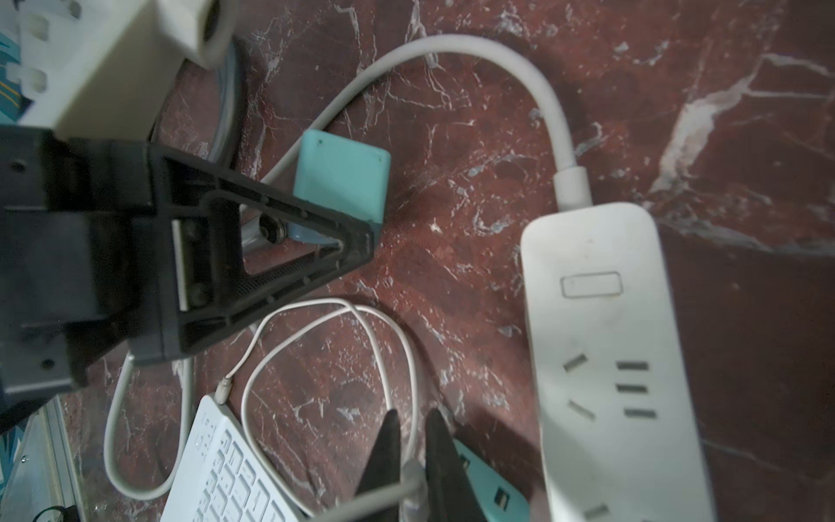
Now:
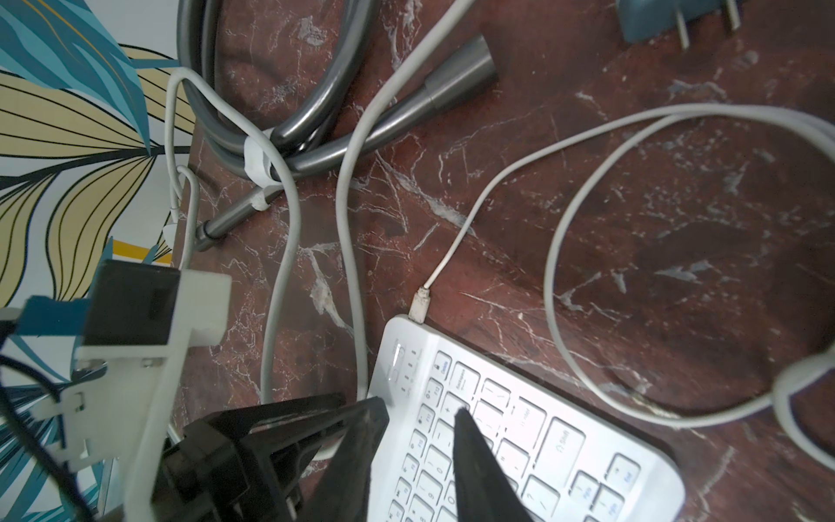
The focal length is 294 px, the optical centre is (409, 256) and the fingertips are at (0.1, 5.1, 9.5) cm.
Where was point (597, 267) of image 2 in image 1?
[312, 394]
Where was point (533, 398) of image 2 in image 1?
[265, 482]
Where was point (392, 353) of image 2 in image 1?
[201, 423]
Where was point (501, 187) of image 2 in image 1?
[278, 316]
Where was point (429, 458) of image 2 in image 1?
[208, 516]
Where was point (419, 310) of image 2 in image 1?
[220, 395]
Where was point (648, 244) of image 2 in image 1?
[336, 387]
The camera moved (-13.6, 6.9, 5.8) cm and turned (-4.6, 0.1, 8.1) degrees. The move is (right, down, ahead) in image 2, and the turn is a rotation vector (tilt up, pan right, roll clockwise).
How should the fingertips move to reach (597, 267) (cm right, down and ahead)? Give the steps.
Match in image 1: (312, 394)
Lens distortion: small
Corrected for the turn = (312, 394) rotated by (4.6, -0.1, -8.1) degrees = (333, 378)
Shift in x = 333 - 597 = -264 px
Pixels from centre = 333 - 409 = -76 px
Depth = (focal length * move right - pixels from centre * move ahead) / shift = (294 * (-13.6) - (-76) * 5.8) / (-264) = (-3998.4 - (-440.8)) / (-264) = -3557.6 / (-264) = 13.5 cm
Right of the camera = (x - centre x) * depth / focal length = (597 - 409) * 13.5 / 294 = 8.6 cm
Down from the camera = (y - centre y) * depth / focal length = (267 - 256) * 13.5 / 294 = 0.5 cm
From the fingertips = (right, down, depth) - fingertips = (8.6, 0.5, 13.5) - (0.1, 5.1, 9.5) = (8.5, -4.6, 4.0) cm
Between the fingers? no
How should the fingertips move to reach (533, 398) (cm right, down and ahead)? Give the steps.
Match in image 1: (265, 482)
Lens distortion: small
Corrected for the turn = (265, 482) rotated by (4.6, -0.1, -8.1) degrees = (302, 463)
Shift in x = 302 - 533 = -231 px
Pixels from centre = 302 - 409 = -107 px
Depth = (focal length * move right - pixels from centre * move ahead) / shift = (294 * (-13.6) - (-107) * 5.8) / (-231) = (-3998.4 - (-620.6)) / (-231) = -3377.8 / (-231) = 14.6 cm
Right of the camera ~ 6.2 cm
Down from the camera ~ 6.6 cm
From the fingertips = (right, down, depth) - fingertips = (6.2, 6.6, 14.6) - (0.1, 5.1, 9.5) = (6.1, 1.5, 5.1) cm
Between the fingers? no
